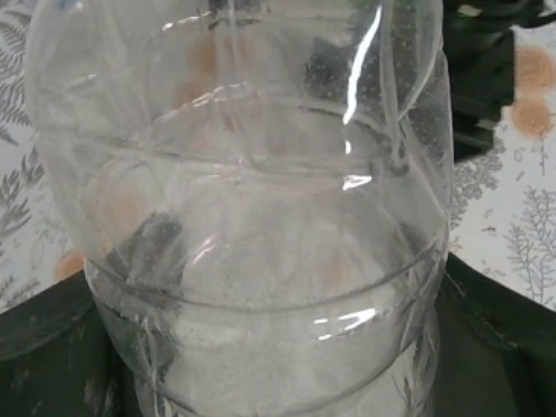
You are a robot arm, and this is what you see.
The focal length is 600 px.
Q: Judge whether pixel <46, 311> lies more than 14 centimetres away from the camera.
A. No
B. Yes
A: A
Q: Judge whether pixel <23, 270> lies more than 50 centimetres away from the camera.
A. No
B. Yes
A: A
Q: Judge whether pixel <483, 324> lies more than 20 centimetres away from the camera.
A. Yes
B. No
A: B
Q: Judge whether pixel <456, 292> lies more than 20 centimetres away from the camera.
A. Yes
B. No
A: B
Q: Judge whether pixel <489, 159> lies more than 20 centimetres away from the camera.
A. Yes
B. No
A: A
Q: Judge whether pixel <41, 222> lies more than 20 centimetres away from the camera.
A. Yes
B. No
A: A
